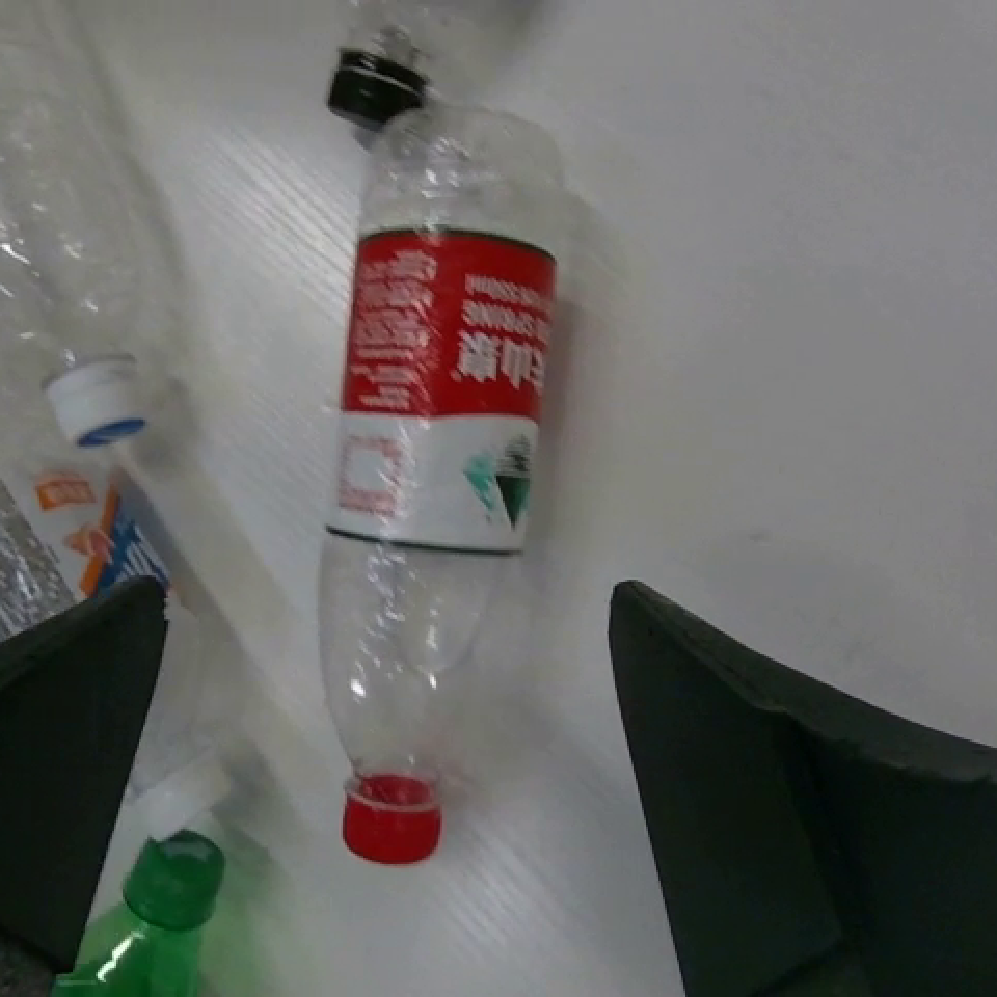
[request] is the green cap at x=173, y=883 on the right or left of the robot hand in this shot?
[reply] Left
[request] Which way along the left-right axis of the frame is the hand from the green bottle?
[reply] Right
